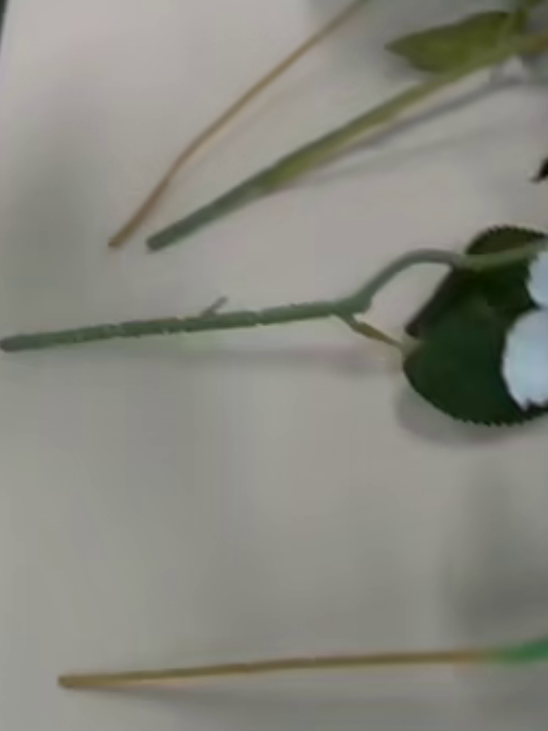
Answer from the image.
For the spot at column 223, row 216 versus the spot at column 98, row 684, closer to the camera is the spot at column 98, row 684.
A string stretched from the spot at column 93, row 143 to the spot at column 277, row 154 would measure 11 cm.
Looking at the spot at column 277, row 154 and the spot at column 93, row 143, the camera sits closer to the spot at column 277, row 154.
